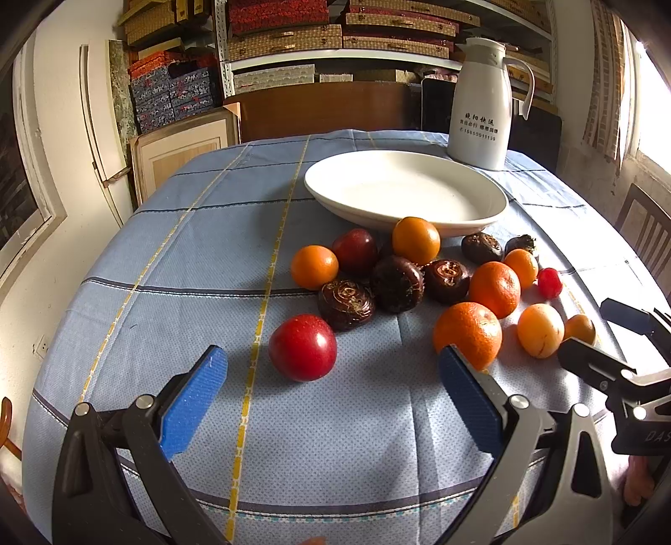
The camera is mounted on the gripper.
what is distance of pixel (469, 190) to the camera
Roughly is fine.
0.32 meters.

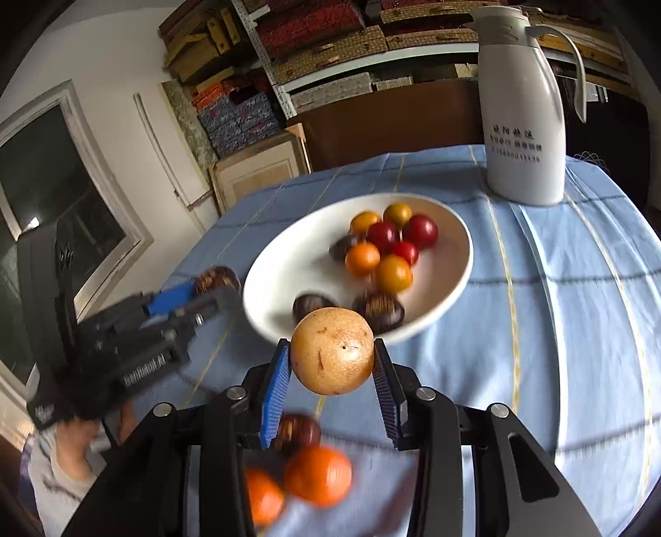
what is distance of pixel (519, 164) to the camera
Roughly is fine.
0.25 meters.

